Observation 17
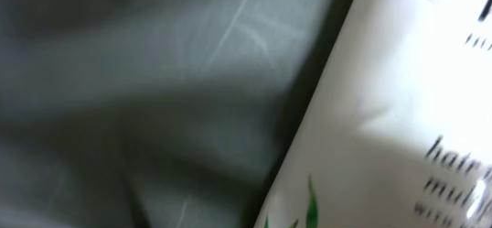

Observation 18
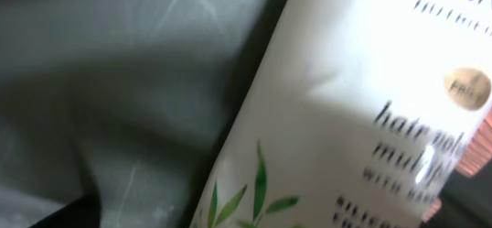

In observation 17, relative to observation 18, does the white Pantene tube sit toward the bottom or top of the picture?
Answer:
bottom
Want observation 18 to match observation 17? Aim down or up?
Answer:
up
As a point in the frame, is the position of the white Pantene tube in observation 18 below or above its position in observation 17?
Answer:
above
